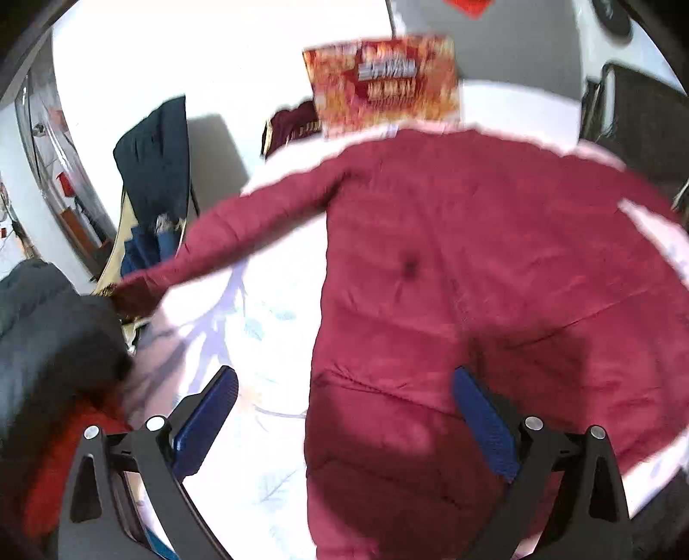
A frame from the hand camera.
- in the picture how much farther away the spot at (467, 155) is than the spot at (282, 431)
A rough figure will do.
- 0.18 metres
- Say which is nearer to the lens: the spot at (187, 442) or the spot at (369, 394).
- the spot at (187, 442)
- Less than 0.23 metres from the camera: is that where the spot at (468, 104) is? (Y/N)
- N
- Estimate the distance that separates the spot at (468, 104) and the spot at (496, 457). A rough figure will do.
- 0.74 metres
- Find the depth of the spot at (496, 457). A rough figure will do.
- 0.06 metres
